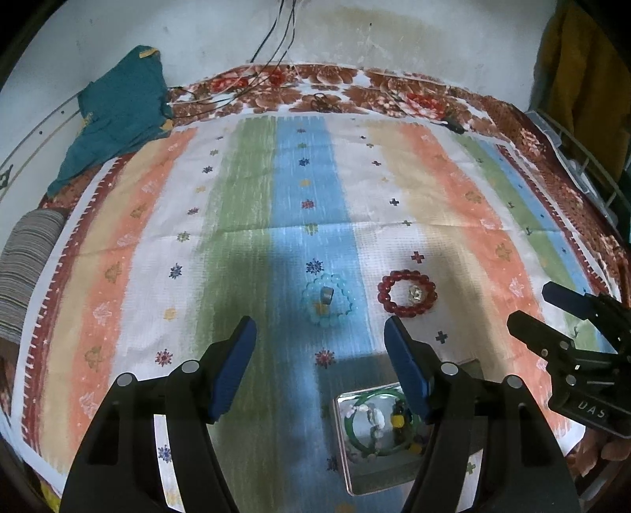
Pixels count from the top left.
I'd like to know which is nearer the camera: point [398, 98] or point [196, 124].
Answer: Should be point [196, 124].
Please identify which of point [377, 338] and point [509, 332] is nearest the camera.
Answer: Point [509, 332] is in front.
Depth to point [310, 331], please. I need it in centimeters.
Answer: Maybe 26.0 cm.
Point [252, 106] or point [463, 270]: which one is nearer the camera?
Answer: Going with point [463, 270].
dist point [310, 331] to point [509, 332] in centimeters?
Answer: Close to 19.8 cm.
